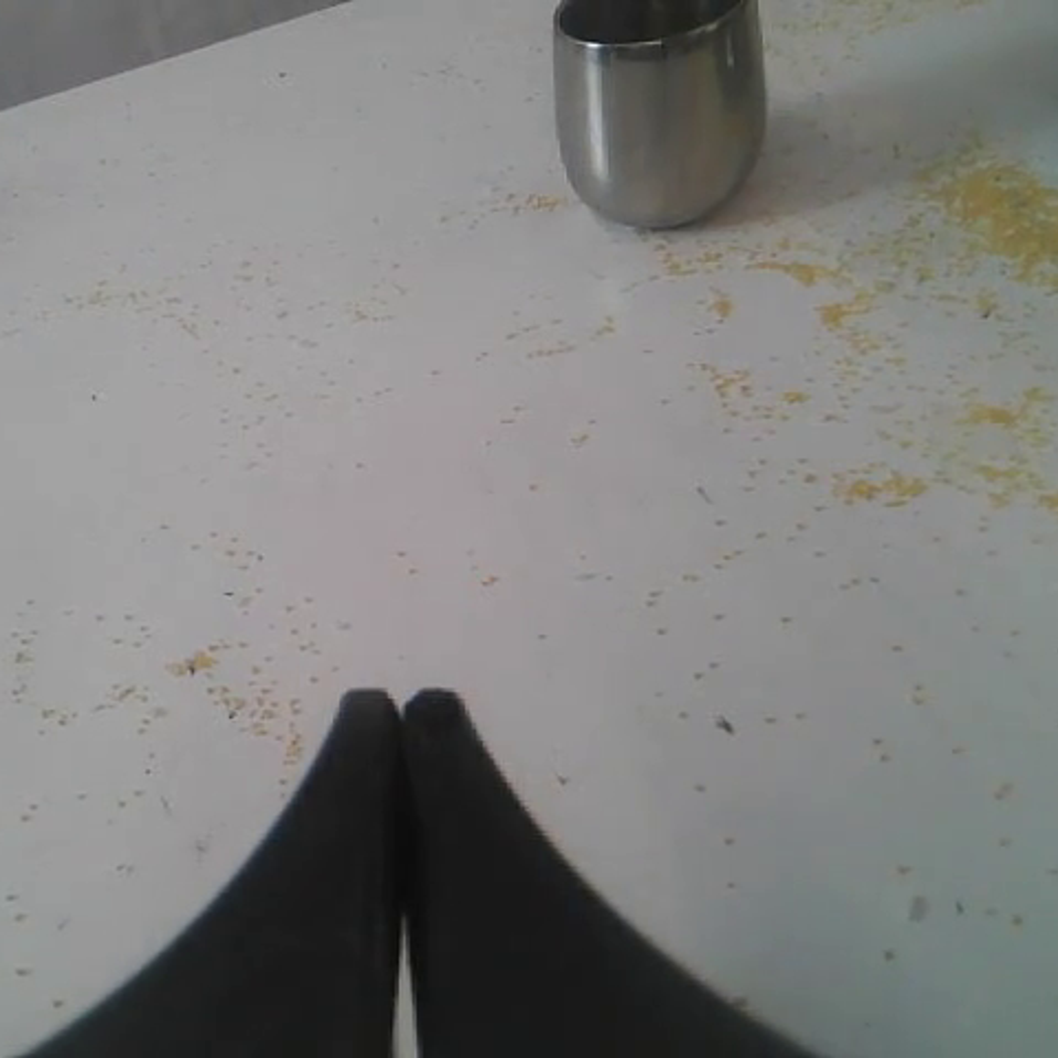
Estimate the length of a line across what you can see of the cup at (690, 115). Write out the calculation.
True size: about 7.2 cm
Endpoints: (556, 115), (765, 115)
Size in pixels = 765 - 556 = 209 px
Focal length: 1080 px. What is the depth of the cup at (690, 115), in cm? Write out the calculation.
Depth = focal length * true size / size in pixels = 1080 * 7.2 / 209 = 37.2 cm
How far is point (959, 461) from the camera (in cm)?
29.5
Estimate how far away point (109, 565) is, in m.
0.348
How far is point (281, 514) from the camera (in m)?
0.346
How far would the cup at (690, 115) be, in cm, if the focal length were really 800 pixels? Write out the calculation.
Depth = focal length * true size / size in pixels = 800 * 7.2 / 209 = 27.6 cm
